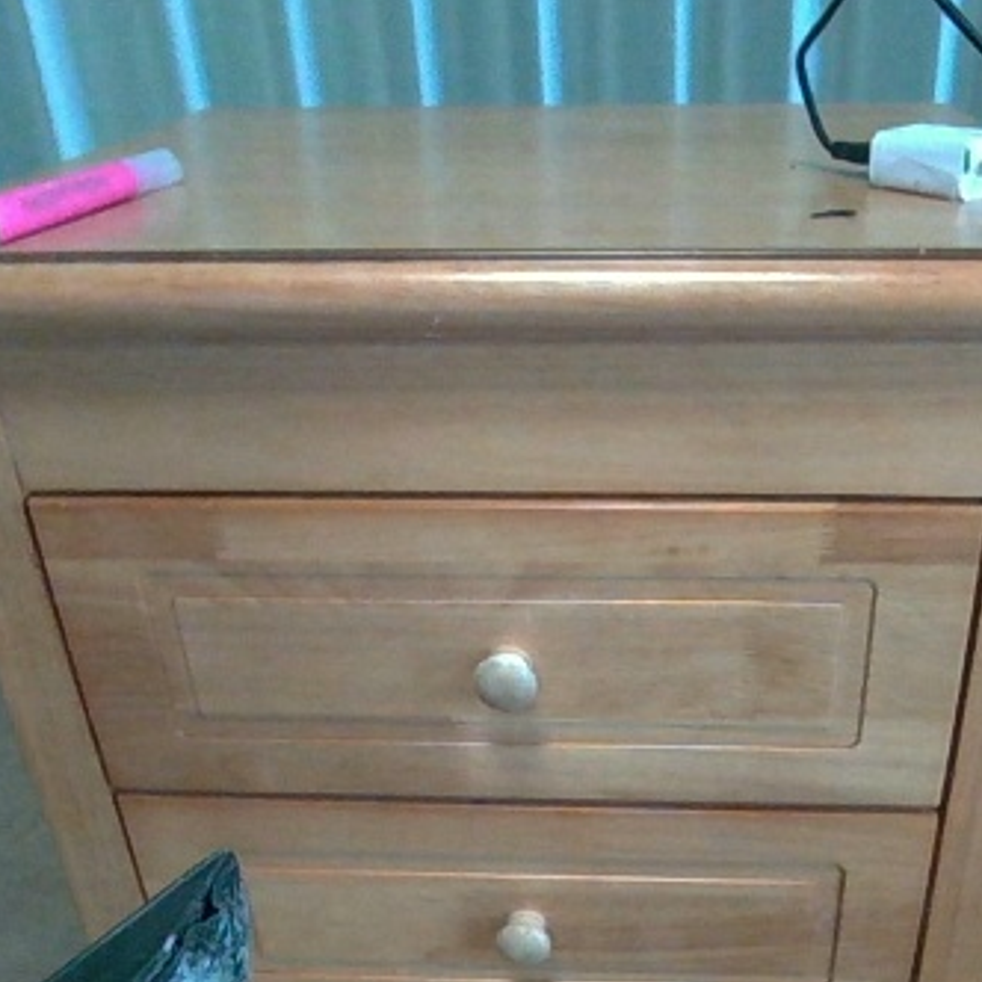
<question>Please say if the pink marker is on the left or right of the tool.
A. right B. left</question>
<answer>B</answer>
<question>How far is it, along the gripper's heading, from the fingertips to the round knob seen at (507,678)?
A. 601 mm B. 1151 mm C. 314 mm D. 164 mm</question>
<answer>C</answer>
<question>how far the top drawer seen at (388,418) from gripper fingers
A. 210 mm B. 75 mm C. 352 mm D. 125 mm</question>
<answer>C</answer>
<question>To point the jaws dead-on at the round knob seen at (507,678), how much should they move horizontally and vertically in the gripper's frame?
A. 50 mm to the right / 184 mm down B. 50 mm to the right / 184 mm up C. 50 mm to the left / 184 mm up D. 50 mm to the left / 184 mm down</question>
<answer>D</answer>
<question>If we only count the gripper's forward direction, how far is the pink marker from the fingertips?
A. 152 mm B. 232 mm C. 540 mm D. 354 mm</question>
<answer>D</answer>
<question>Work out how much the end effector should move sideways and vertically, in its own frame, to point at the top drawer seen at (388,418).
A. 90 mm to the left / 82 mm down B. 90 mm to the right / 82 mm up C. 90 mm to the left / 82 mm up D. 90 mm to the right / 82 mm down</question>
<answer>A</answer>
